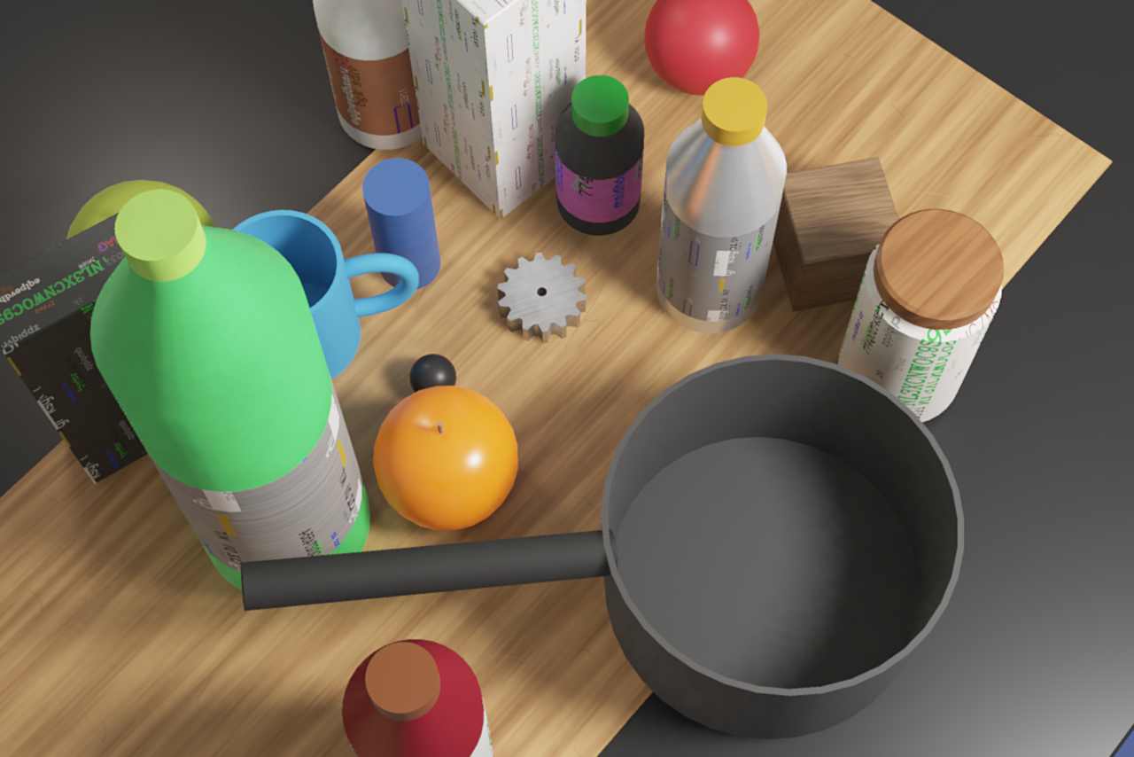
[request] I need to know which is nearer the camera, the spot at (x=329, y=465) or the ball located at (x=431, y=372).
[reply] The spot at (x=329, y=465)
[request] what depth is the pot located at (x=728, y=547) at
No need to be exact. Write numbers in words.
[reply] Ninety centimetres
[request] Depth estimate for the cylinder located at (x=402, y=216), please. No need to be exact. Write numbers in words.
[reply] Ninety centimetres
